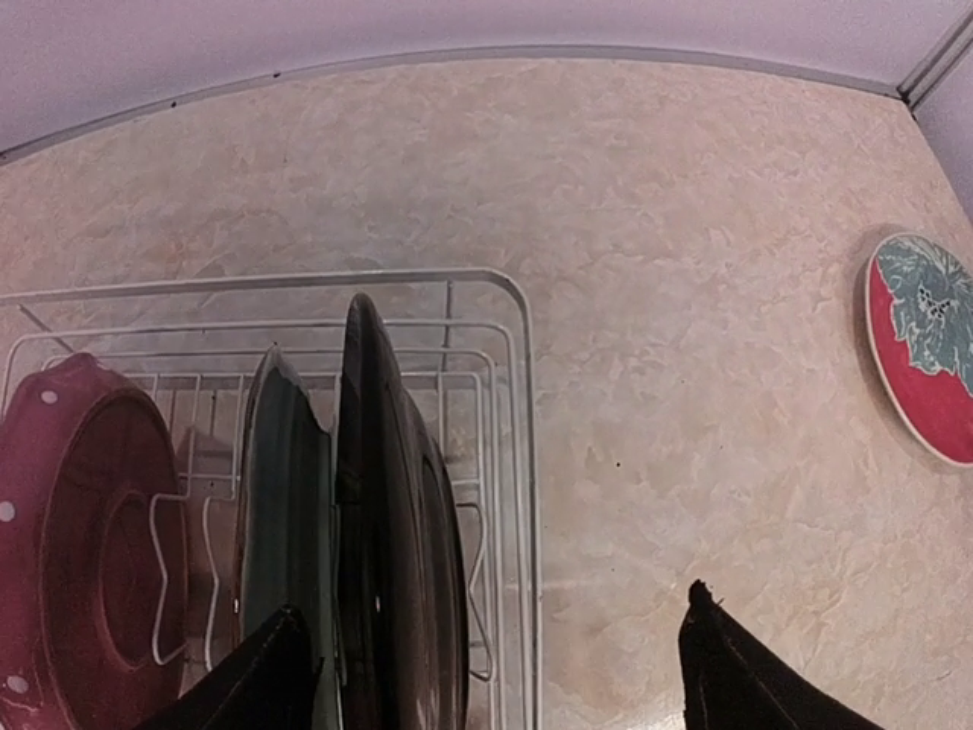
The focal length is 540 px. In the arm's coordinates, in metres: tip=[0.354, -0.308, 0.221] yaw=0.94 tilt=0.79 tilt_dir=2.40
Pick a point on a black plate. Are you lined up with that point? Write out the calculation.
Black plate: pixel (388, 519)
Going straight down, the gripper lands at: (455, 573)
Gap right in the image ~ -0.020 m
Gap up in the image ~ 0.022 m
Image right, in the arm's axes = (cos(yaw), sin(yaw)) = (cos(0.94), sin(0.94)) = (0.590, 0.808)
Image up, in the arm's axes = (-sin(yaw), cos(yaw)) = (-0.808, 0.590)
Move = gap right * image right + gap up * image up = -0.020 * (0.590, 0.808) + 0.022 * (-0.808, 0.590) = (-0.030, -0.003) m
New position = tip + move = (0.354, -0.308) + (-0.030, -0.003) = (0.324, -0.311) m
Length of the move = sqrt((-0.030)**2 + (-0.003)**2) = 0.030 m
Lined up (within 0.02 m)? 0.030 >= 0.02, so no
